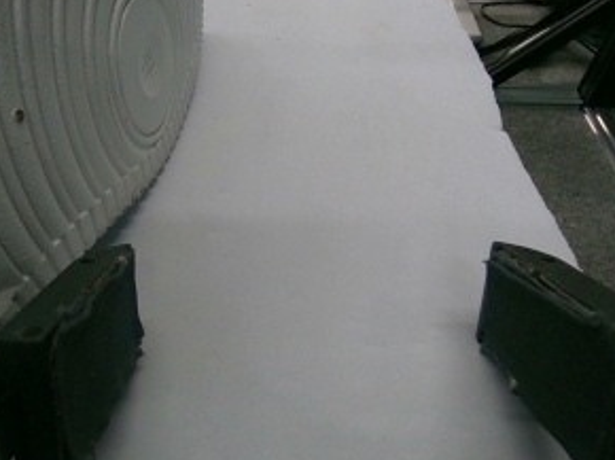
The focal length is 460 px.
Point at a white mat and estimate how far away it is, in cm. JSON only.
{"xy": [329, 149], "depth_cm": 14.5}
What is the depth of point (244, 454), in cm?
9.0
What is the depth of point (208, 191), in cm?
13.5
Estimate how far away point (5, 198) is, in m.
0.080
